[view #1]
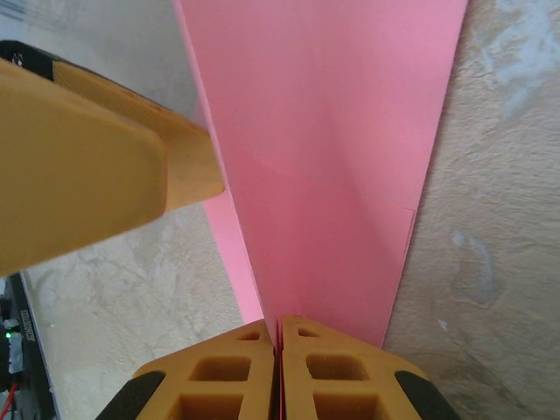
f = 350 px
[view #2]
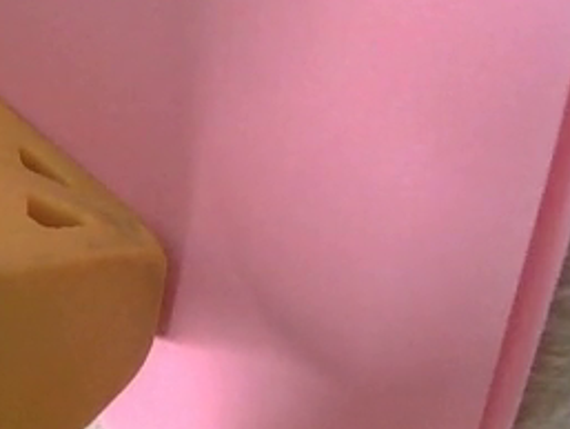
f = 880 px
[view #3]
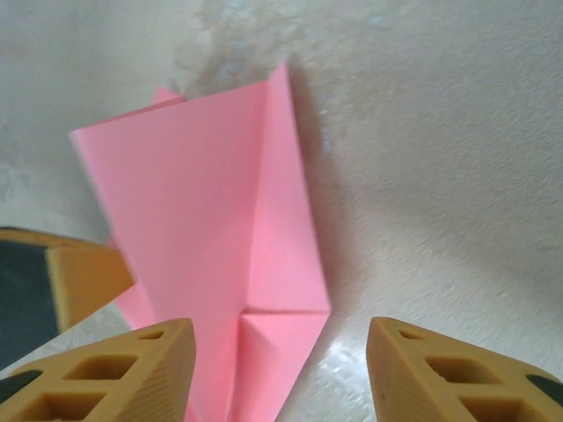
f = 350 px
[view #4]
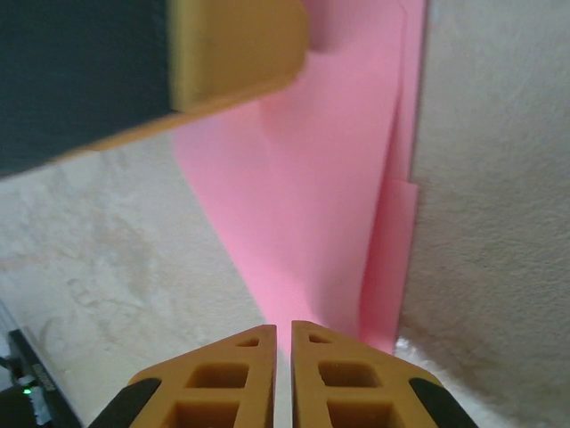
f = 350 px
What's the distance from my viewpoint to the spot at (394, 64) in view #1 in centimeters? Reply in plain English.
Looking through the camera, the spot at (394, 64) in view #1 is about 8.0 centimeters away.
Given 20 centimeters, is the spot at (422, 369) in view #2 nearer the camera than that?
Yes
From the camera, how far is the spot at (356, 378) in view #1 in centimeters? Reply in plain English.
The z-distance from the camera to the spot at (356, 378) in view #1 is 7.1 centimeters.
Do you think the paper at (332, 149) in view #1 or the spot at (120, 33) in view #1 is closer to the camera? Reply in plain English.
For the paper at (332, 149) in view #1 versus the spot at (120, 33) in view #1, closer to the camera is the paper at (332, 149) in view #1.
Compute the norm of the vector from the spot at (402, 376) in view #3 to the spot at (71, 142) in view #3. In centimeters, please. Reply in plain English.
The vector from the spot at (402, 376) in view #3 to the spot at (71, 142) in view #3 has a length of 26.6 centimeters.
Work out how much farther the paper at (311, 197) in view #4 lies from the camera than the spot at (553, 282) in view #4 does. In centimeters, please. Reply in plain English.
Along the depth axis, the paper at (311, 197) in view #4 lies beyond the spot at (553, 282) in view #4 by 3.5 centimeters.
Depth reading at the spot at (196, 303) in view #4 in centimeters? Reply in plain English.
The camera's distance to the spot at (196, 303) in view #4 comes out to 15.8 centimeters.
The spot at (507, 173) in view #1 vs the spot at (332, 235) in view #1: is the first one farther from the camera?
No
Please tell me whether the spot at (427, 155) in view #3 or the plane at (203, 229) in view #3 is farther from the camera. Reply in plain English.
Of the two, the spot at (427, 155) in view #3 and the plane at (203, 229) in view #3, the farther is the plane at (203, 229) in view #3.
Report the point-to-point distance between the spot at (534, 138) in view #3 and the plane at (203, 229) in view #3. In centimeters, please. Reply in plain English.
The actual distance between the spot at (534, 138) in view #3 and the plane at (203, 229) in view #3 is close to 12.0 centimeters.
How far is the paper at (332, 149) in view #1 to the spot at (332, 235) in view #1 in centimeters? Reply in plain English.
The real-world distance between the paper at (332, 149) in view #1 and the spot at (332, 235) in view #1 is approximately 2.3 centimeters.
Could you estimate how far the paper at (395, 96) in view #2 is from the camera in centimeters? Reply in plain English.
The z-distance from the camera to the paper at (395, 96) in view #2 is 6.6 centimeters.
